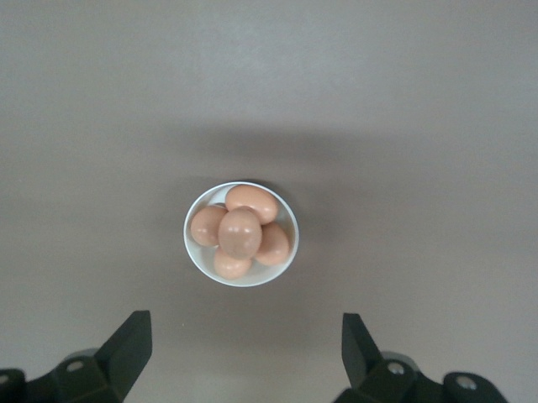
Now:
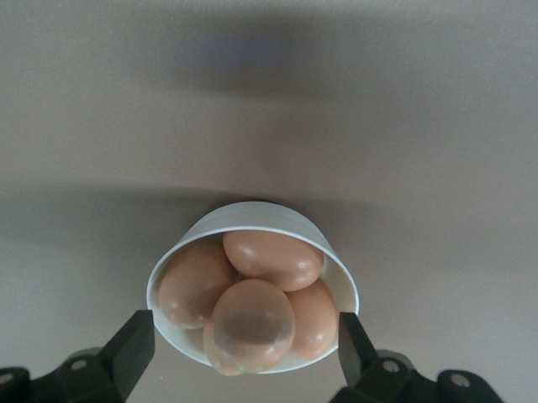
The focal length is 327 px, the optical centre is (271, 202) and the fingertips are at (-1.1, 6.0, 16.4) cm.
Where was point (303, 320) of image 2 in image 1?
[268, 240]
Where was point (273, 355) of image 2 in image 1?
[248, 250]
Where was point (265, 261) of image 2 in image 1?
[248, 204]
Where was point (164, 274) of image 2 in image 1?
[196, 214]
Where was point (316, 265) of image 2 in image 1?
[274, 208]
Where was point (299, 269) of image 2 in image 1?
[265, 210]
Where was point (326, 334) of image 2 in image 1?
[282, 251]
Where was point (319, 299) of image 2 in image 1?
[277, 231]
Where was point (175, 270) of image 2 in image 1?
[202, 211]
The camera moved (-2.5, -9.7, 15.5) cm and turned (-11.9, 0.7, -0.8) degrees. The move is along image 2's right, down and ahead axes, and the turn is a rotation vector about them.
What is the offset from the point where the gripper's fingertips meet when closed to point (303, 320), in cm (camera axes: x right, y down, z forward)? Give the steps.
Same point in image 1: (268, 240)
Lens distortion: small
Corrected for the turn = (268, 240) rotated by (11.9, -0.7, 0.8) degrees = (264, 172)
Shift in y = 172 − 320 = -148 px
Pixels from centre = 172 − 202 = -30 px
Depth = (focal length × move down − pixels from centre × move ahead) ÷ shift = (327 × (-9.7) − (-30) × 15.5) ÷ (-148) = (-3171.9 − (-465)) ÷ (-148) = -2706.9 ÷ (-148) = 18.3 cm
Right of the camera = (x − centre x) × depth ÷ focal length = (303 − 271) × 18.3 ÷ 327 = 1.8 cm
Down from the camera = (y − centre y) × depth ÷ focal length = (320 − 202) × 18.3 ÷ 327 = 6.6 cm
Offset = (right, down, depth) − fingertips = (1.8, 6.6, 18.3) − (-1.1, 6.0, 16.4) = (2.9, 0.6, 1.9) cm
If I closed now, would that point be between the fingertips? no
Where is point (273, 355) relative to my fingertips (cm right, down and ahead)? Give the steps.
Same point in image 1: (248, 250)
Lens distortion: small
Corrected for the turn = (248, 250) rotated by (11.9, -0.7, 0.8) degrees = (244, 181)
Shift in y = 181 − 355 = -174 px
Pixels from centre = 181 − 202 = -21 px
Depth = (focal length × move down − pixels from centre × move ahead) ÷ shift = (327 × (-9.7) − (-21) × 15.5) ÷ (-174) = (-3171.9 − (-325.5)) ÷ (-174) = -2846.4 ÷ (-174) = 16.4 cm
Right of the camera = (x − centre x) × depth ÷ focal length = (273 − 271) × 16.4 ÷ 327 = 0.1 cm
Down from the camera = (y − centre y) × depth ÷ focal length = (355 − 202) × 16.4 ÷ 327 = 7.7 cm
Offset = (right, down, depth) − fingertips = (0.1, 7.7, 16.4) − (-1.1, 6.0, 16.4) = (1.2, 1.7, 0.0) cm
If I closed now, would that point be between the fingertips? maybe
